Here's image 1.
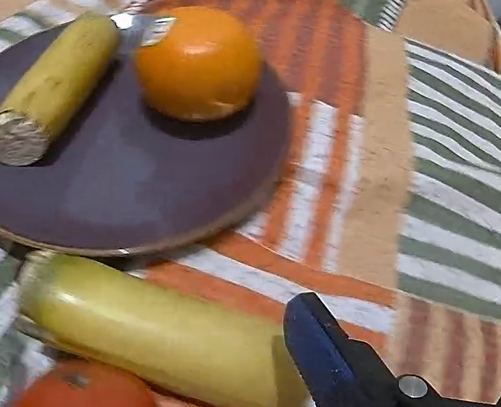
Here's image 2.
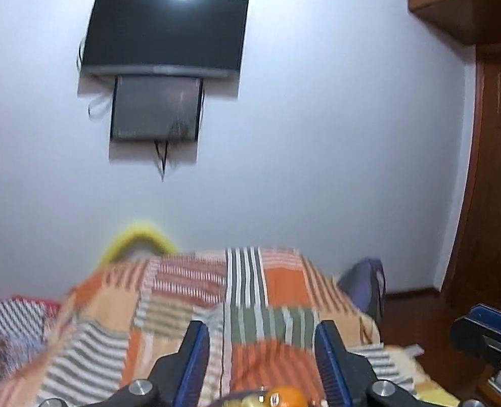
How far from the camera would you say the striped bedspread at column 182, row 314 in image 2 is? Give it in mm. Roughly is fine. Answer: Its depth is about 621 mm.
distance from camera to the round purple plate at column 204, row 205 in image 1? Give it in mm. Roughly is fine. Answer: The camera is 188 mm from the round purple plate at column 204, row 205 in image 1.
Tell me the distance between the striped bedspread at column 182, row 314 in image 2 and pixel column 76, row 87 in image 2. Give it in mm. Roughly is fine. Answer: It's about 1186 mm.
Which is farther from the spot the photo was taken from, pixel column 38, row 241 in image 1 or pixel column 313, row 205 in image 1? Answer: Pixel column 313, row 205 in image 1 sits farther back.
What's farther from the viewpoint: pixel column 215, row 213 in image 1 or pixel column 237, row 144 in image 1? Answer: Pixel column 237, row 144 in image 1, I'd say.
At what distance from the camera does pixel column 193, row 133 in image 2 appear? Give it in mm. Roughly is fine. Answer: Pixel column 193, row 133 in image 2 sits about 1338 mm away.
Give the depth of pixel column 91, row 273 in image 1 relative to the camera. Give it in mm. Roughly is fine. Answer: Roughly 136 mm.
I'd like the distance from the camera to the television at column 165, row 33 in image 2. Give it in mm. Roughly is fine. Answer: Approximately 1213 mm.
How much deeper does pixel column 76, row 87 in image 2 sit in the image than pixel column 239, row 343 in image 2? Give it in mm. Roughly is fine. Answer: The gap is 645 mm.
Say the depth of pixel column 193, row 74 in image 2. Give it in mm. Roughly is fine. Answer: Maybe 1292 mm.
